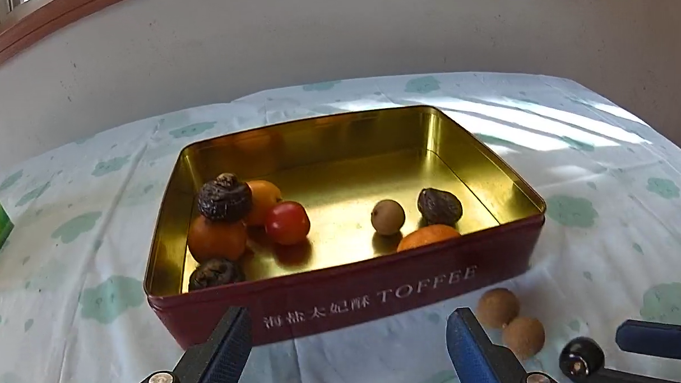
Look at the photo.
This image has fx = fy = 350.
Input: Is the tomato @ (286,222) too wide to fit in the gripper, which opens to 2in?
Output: No
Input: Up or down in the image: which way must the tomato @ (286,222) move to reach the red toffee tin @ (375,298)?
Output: Down
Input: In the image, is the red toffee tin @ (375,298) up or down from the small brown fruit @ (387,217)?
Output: Down
